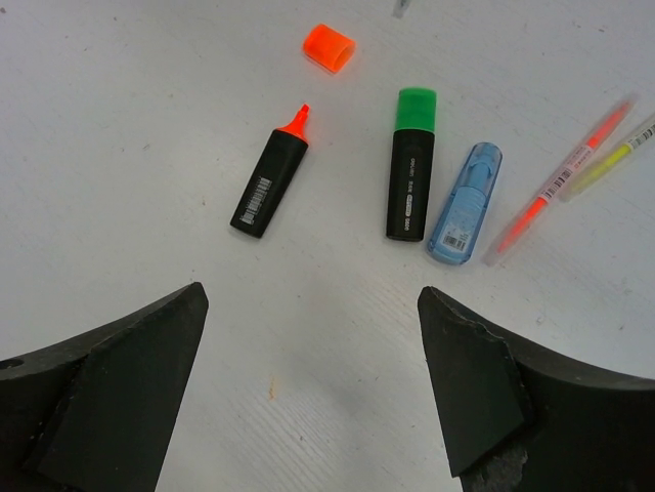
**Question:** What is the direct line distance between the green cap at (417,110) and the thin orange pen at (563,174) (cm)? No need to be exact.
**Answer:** 10 cm

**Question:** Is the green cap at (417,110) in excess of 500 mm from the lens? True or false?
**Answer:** False

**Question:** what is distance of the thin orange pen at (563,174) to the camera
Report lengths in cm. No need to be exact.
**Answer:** 26 cm

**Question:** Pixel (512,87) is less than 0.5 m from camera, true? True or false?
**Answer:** True

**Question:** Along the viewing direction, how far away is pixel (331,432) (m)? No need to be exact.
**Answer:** 0.24 m

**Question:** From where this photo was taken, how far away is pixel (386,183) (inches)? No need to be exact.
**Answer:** 11 in

